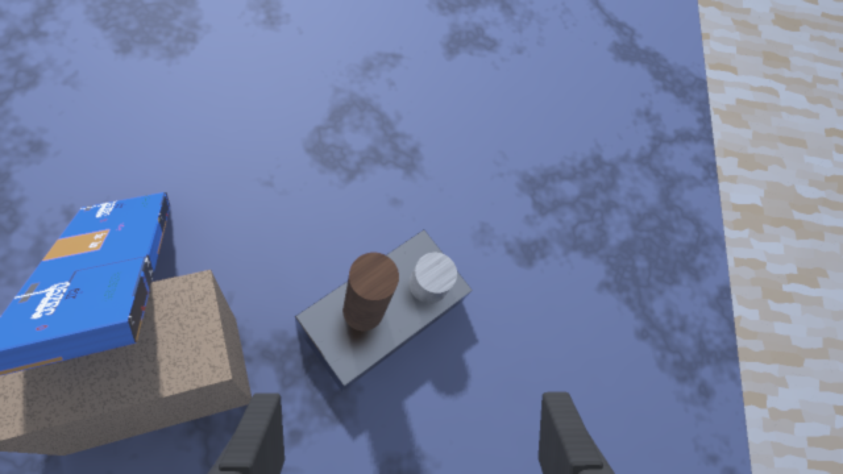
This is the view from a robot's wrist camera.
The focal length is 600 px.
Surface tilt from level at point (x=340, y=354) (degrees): 0 degrees
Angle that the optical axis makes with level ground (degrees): 67 degrees
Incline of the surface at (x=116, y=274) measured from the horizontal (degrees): 50 degrees
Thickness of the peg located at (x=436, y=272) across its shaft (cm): 2 cm
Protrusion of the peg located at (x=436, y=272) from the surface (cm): 2 cm
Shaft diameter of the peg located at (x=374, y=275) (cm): 2 cm
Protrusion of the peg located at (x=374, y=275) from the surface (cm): 6 cm
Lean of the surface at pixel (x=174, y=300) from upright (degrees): 90 degrees
